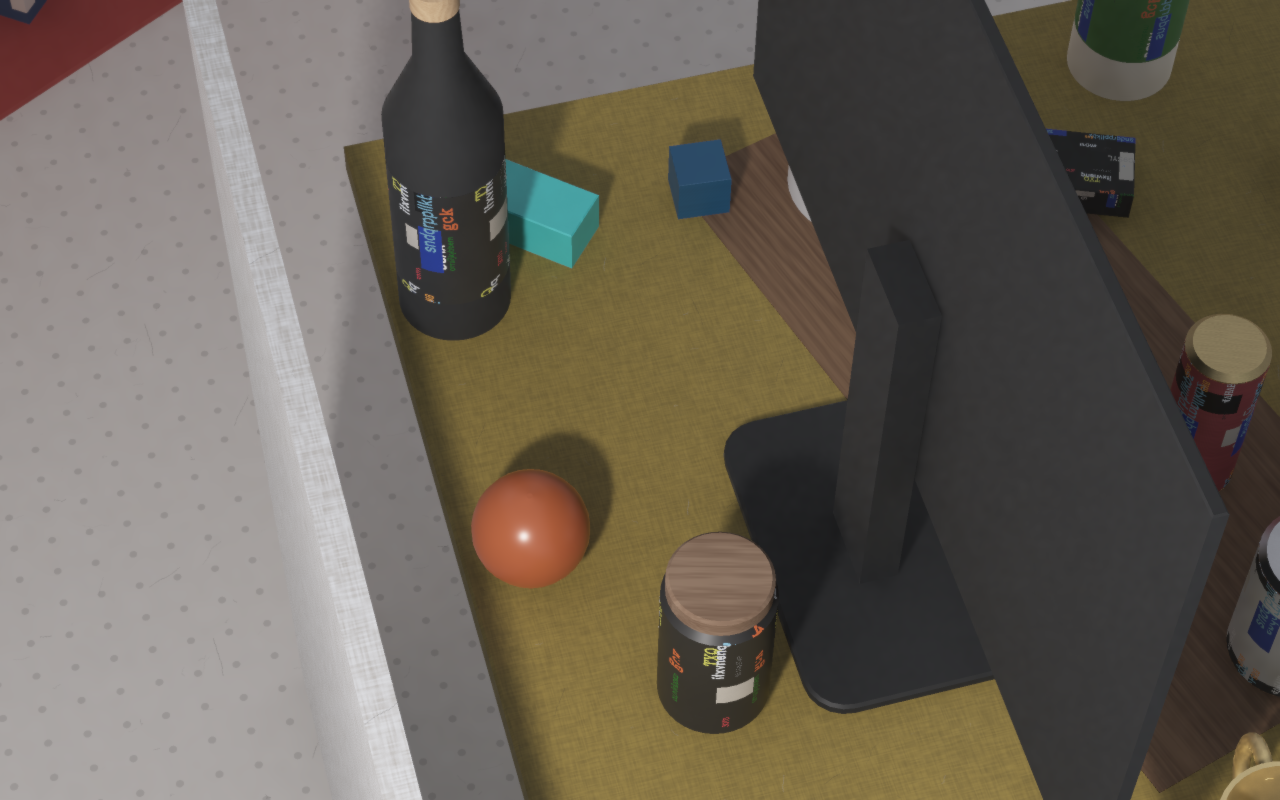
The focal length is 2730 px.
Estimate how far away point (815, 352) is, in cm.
182.8
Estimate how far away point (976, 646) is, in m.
1.687
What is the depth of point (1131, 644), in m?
1.306
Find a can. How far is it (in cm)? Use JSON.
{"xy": [1221, 387], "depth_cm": 166.2}
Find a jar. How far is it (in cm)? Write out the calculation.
Location: (716, 632)
Opposite edges: (659, 629), (774, 636)
Apparent size = √((774 − 659)² + (636 − 629)²) = 115 px
Real size ≈ 6.7 cm
Distance = focal length × real size / apparent size = 2730 × 6.7 / 115 = 159.1 cm
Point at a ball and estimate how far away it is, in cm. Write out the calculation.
Location: (530, 528)
Opposite edges: (471, 528), (589, 528)
Apparent size = 589 − 471 = 118 px
Real size ≈ 7.3 cm
Distance = focal length × real size / apparent size = 2730 × 7.3 / 118 = 168.9 cm
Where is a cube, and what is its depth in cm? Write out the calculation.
Location: (699, 179)
Opposite edges: (694, 143), (705, 215)
Apparent size = √((705 − 694)² + (215 − 143)²) = 73 px
Real size ≈ 5.0 cm
Distance = focal length × real size / apparent size = 2730 × 5.0 / 73 = 187.0 cm
